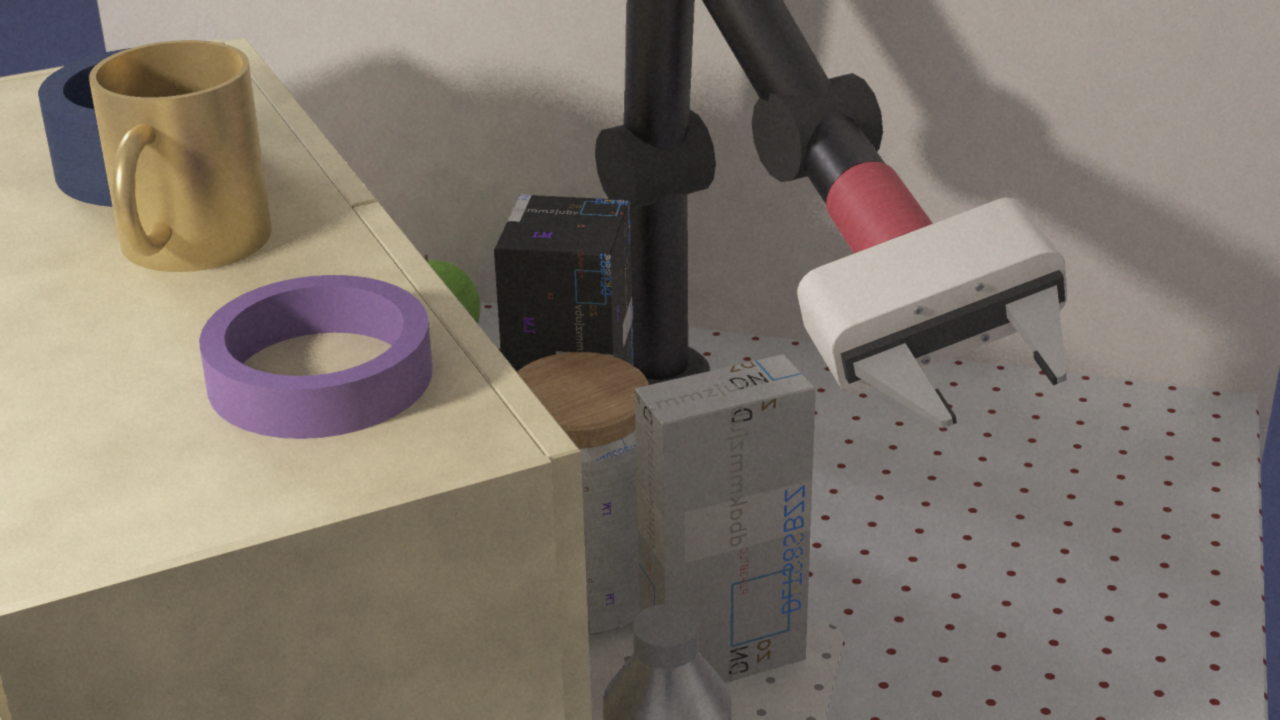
**Determine whether the roll of tape near (321, 394) is narrower than 0.05 m. Yes or no?**
No

**Is the breadth of the box near (729, 509) smaller than 0.05 m? Yes or no?**
No

**what length is the mug near (182, 154)
[m]**
0.115 m

**Please give distance of the roll of tape near (321, 394) from the mug near (182, 154). [m]**
0.173 m

